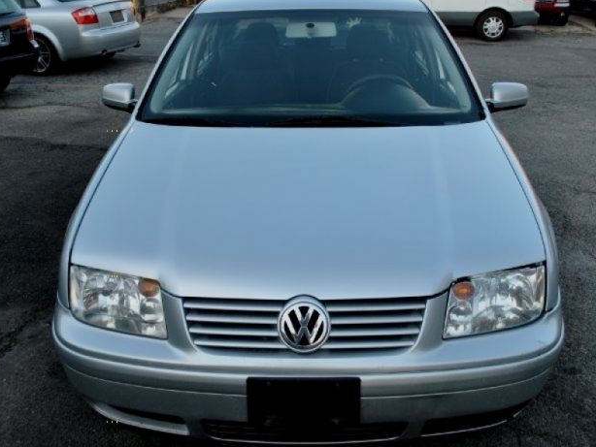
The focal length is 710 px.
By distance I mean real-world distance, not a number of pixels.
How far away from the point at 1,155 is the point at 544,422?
17.9 feet

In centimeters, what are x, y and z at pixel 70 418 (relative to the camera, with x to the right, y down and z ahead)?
(-93, 79, 290)

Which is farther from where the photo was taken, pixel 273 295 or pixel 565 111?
pixel 565 111

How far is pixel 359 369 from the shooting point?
220 cm

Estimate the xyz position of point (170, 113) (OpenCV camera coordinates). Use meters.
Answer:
(-0.60, -0.52, 3.36)

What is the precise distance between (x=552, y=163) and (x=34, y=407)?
498 cm

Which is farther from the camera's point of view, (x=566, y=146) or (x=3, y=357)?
(x=566, y=146)

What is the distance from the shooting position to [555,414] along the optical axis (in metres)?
2.92

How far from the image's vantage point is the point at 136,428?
8.04 feet

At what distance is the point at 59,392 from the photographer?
3.07 metres

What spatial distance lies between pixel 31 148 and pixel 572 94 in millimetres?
6895

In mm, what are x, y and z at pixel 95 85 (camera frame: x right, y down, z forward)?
(-2768, -1885, 9778)

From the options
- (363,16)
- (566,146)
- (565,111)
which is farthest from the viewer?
(565,111)

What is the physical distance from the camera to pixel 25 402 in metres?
3.01

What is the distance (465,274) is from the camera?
7.62ft

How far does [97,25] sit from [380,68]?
8088mm

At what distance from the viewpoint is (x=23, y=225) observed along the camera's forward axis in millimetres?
4949

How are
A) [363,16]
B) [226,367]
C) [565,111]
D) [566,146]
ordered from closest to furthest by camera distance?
[226,367] < [363,16] < [566,146] < [565,111]

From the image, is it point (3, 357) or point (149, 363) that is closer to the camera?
point (149, 363)

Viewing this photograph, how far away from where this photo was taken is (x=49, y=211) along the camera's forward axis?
520 centimetres

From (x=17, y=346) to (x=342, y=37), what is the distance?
226 centimetres

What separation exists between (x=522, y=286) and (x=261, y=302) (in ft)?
2.94

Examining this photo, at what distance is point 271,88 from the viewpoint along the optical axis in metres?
3.49
